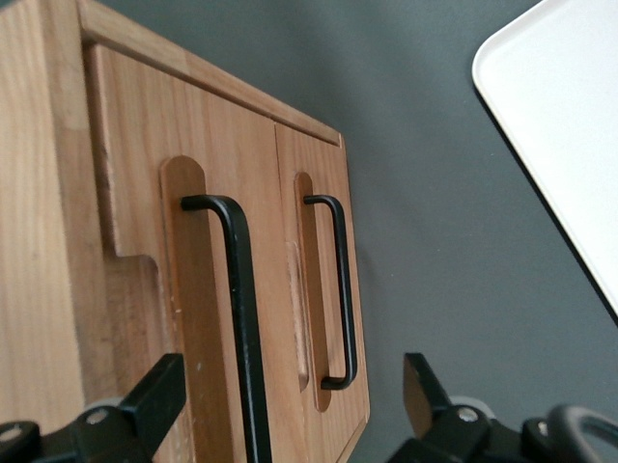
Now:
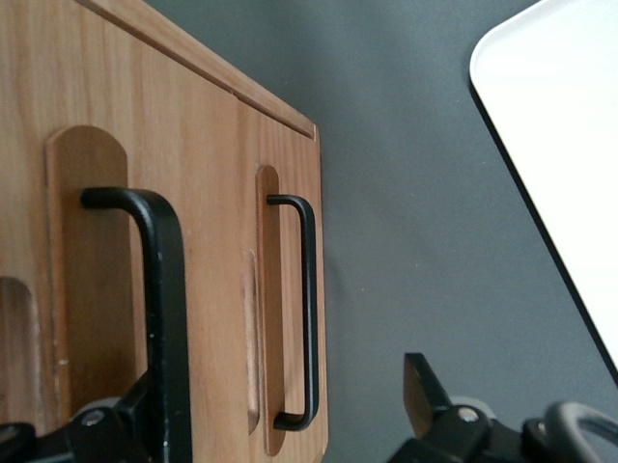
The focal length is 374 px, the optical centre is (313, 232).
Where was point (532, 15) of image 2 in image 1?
[526, 21]
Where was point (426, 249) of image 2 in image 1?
[445, 235]
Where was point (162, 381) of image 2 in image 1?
[246, 323]
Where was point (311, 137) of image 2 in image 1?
[337, 145]
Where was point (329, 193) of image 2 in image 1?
[356, 192]
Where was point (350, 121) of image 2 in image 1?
[370, 127]
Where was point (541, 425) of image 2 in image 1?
on the gripper
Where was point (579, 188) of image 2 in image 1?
[581, 171]
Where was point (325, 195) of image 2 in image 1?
[353, 194]
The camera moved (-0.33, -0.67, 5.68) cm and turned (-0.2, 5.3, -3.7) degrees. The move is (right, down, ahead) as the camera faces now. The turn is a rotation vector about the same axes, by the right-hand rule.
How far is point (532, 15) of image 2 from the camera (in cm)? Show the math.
In image 1: (526, 21)
Lens distortion: small
With the camera's turn undone = (526, 21) rotated by (0.2, -5.3, 3.7) degrees = (495, 42)
Parallax in x = 495 − 532 = -37 px
Pixels from centre = 495 − 313 = 182 px
Depth = (focal length × move right − pixels from centre × move ahead) / parallax = (374 × (-0.33) − 182 × 5.68) / (-37) = (-123.42 − 1033.76) / (-37) = -1157.18 / (-37) = 31.3 cm
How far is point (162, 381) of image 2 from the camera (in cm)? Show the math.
In image 1: (246, 323)
Lens distortion: small
With the camera's turn undone = (246, 323) rotated by (0.2, -5.3, 3.7) degrees = (204, 318)
Parallax in y = 318 − 381 = -63 px
Pixels from centre = 318 − 232 = 86 px
Depth = (focal length × move down − pixels from centre × move ahead) / parallax = (374 × (-0.67) − 86 × 5.68) / (-63) = (-250.58 − 488.48) / (-63) = -739.06 / (-63) = 11.7 cm
